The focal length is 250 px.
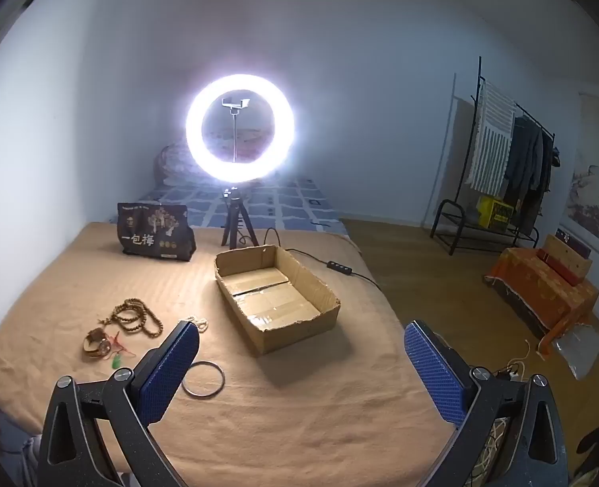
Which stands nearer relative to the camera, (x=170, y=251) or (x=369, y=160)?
(x=170, y=251)

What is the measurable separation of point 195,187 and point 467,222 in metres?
2.000

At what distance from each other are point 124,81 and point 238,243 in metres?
0.905

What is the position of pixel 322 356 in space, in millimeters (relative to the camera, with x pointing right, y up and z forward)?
(40, -196, 392)

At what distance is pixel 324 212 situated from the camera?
1122 mm

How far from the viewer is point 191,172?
1244mm

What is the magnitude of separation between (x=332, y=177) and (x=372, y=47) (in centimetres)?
115.2

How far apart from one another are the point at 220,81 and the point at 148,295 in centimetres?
50.8

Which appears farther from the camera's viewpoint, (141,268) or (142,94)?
(142,94)

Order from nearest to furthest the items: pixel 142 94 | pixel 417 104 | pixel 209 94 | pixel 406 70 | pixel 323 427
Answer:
1. pixel 323 427
2. pixel 209 94
3. pixel 142 94
4. pixel 406 70
5. pixel 417 104

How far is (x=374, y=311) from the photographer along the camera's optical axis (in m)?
0.516

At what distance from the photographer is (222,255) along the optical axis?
539 mm

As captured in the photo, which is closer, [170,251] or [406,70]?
[170,251]

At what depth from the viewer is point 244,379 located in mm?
332

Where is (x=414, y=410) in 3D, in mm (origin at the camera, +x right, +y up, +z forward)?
(184, -267, 294)

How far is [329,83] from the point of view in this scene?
1.519 m

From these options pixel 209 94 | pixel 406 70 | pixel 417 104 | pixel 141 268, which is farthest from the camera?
pixel 417 104

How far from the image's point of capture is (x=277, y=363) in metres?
0.369

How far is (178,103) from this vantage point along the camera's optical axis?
51.70 inches

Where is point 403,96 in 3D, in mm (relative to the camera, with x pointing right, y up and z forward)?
(829, 1191, 1584)

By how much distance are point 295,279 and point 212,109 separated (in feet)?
1.503

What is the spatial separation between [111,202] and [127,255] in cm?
45.5

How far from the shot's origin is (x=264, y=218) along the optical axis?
0.978 m
